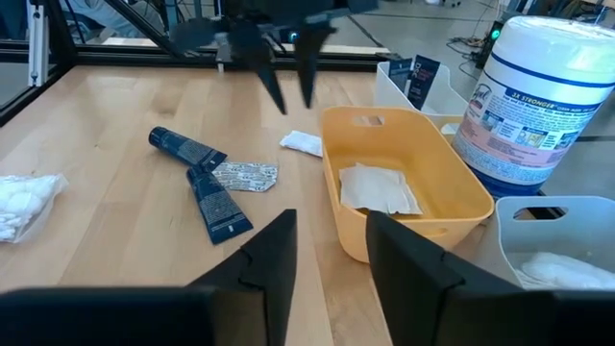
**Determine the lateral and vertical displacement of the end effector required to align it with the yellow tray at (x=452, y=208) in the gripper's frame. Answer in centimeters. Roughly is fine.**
15 cm right, then 10 cm down

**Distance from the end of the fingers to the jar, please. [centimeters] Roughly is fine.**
Roughly 27 cm

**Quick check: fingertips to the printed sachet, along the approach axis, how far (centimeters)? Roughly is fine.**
Roughly 29 cm

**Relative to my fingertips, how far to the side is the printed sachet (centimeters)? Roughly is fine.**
9 cm left

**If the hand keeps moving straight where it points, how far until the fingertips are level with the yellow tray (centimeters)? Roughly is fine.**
Roughly 20 cm

